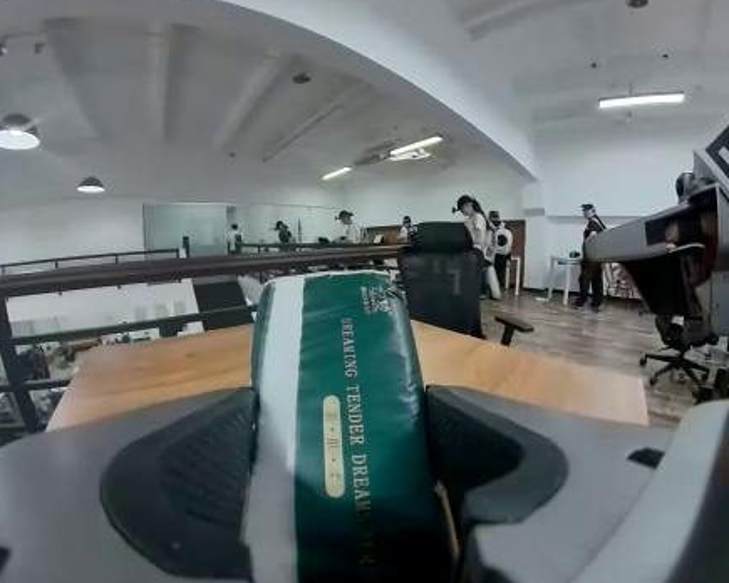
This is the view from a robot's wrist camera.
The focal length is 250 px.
The packet at <344, 464> or the spot at pixel <533, 128>, farther from camera? Answer: Comparing the spot at pixel <533, 128> and the packet at <344, 464>, the more distant object is the spot at pixel <533, 128>.
I want to know how far the spot at pixel <198, 243> is from the camera. Report lengths in meters. Roughly is fine. Answer: The range from the camera to the spot at pixel <198, 243> is 5.2 metres.
how far is the spot at pixel <485, 183> from the packet at <344, 464> in real life
Report lengths in meters. Roughly is fine. Answer: The straight-line distance between the packet at <344, 464> and the spot at pixel <485, 183> is 5.8 metres.
Say the depth of the spot at pixel <500, 190>. Report lengths in meters. Roughly is fine. Answer: The distance from the camera to the spot at pixel <500, 190> is 4.6 metres.
In this picture, how far from the camera is the spot at pixel <171, 221>, in meters? Roughly is fine. Answer: Measured from the camera, the spot at pixel <171, 221> is 4.7 metres away.
Compute the depth of the spot at pixel <263, 206> in camera coordinates. Report lengths in meters. Roughly is fine. Answer: The distance between the camera and the spot at pixel <263, 206> comes out to 5.8 metres.
